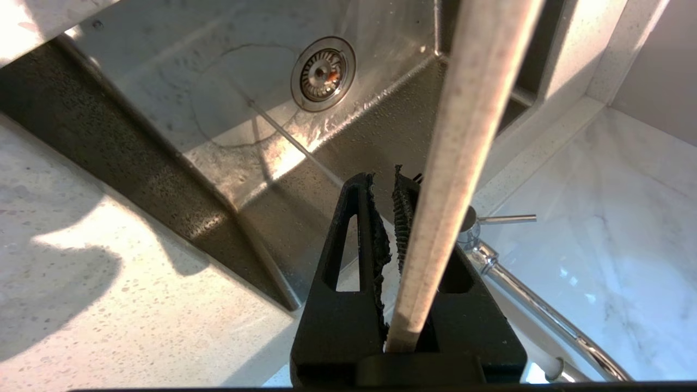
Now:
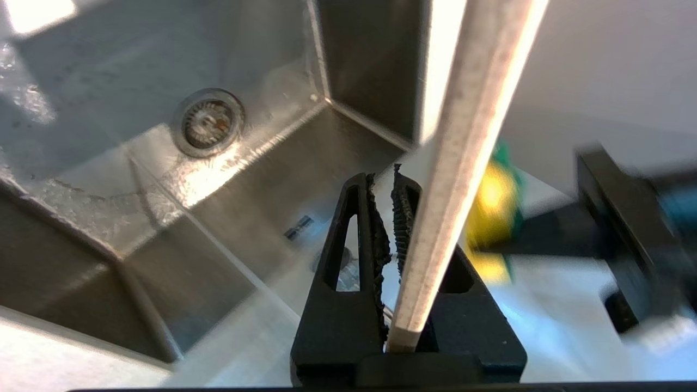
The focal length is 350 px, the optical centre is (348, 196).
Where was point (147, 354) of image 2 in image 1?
[275, 300]
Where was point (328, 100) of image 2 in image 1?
[436, 53]
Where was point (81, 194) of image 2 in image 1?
[211, 143]
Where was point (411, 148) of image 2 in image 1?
[534, 104]
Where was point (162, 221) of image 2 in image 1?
[273, 174]
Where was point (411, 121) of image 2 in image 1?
[542, 69]
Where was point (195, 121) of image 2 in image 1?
[311, 73]
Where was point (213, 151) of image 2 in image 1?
[325, 105]
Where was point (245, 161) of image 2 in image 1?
[352, 117]
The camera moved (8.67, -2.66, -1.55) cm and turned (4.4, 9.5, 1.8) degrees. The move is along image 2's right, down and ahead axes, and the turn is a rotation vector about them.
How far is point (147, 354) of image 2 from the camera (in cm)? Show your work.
Same point in image 1: (275, 300)
Lens distortion: small
Corrected for the turn = (275, 300) rotated by (-4.4, -9.5, -1.8) degrees = (213, 340)
Disparity in x = 213 − 147 = 66 px
Pixels from centre = 213 − 348 = -135 px
Depth = (focal length × move right − pixels from centre × move ahead) ÷ disparity = (350 × 8.67 − (-135) × (-1.55)) ÷ 66 = (3034.5 − 209.25) ÷ 66 = 2825.25 ÷ 66 = 42.8 cm
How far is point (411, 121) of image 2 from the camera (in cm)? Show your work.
Same point in image 1: (542, 69)
Lens distortion: small
Corrected for the turn = (542, 69) rotated by (-4.4, -9.5, -1.8) degrees = (465, 102)
Disparity in x = 465 − 411 = 54 px
Pixels from centre = 465 − 348 = 117 px
Depth = (focal length × move right − pixels from centre × move ahead) ÷ disparity = (350 × 8.67 − 117 × (-1.55)) ÷ 54 = (3034.5 − (-181.35)) ÷ 54 = 3215.85 ÷ 54 = 59.6 cm
